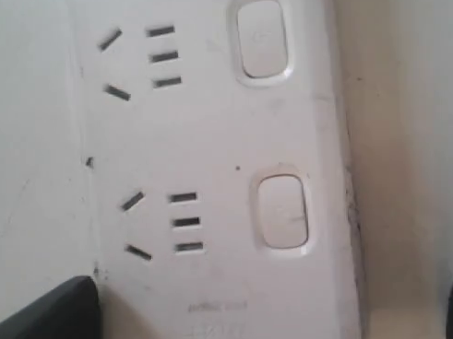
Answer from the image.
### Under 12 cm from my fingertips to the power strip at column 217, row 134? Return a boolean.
true

